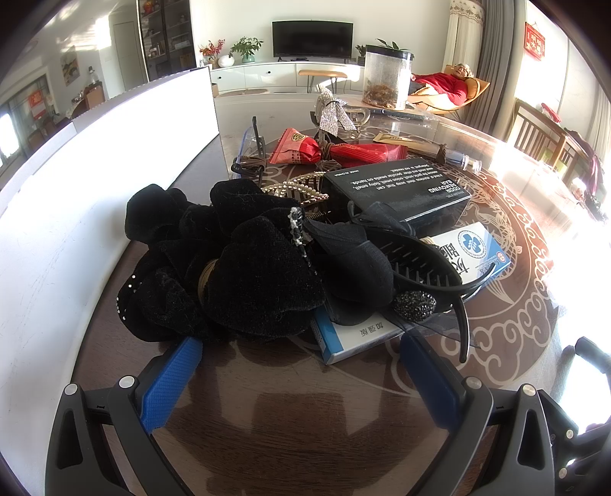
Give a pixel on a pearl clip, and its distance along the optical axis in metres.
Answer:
(302, 188), 0.142 metres

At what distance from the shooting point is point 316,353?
0.111 m

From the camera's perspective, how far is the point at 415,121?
328 mm

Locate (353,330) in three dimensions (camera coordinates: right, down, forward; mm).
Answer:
(23, 28, 94)

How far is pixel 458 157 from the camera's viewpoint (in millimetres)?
207

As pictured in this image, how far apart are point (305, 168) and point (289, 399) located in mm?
187

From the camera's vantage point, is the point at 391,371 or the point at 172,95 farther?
the point at 172,95

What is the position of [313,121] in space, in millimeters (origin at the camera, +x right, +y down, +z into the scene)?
(18, -177, 250)

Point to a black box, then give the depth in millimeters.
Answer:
[401, 186], 135 millimeters

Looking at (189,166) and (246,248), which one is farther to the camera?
(189,166)

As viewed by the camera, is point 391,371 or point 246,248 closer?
point 246,248

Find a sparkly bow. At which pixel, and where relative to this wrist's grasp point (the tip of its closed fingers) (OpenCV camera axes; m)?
[332,114], offset (0.034, -0.187, 0.069)

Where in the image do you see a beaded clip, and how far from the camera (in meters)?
(414,305), 0.080 meters

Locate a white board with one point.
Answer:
[96, 171]

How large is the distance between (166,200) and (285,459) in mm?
143

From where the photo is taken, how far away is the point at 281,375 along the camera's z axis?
105 millimetres

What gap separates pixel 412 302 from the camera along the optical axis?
8.0cm

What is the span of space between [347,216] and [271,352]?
8.2 cm

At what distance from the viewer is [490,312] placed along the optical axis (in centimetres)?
11.9

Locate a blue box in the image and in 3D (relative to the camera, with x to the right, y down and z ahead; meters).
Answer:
[474,251], at (0.110, -0.009, 0.118)

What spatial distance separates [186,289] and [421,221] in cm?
13.0

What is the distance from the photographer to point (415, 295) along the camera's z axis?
0.080 metres

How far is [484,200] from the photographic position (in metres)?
0.193
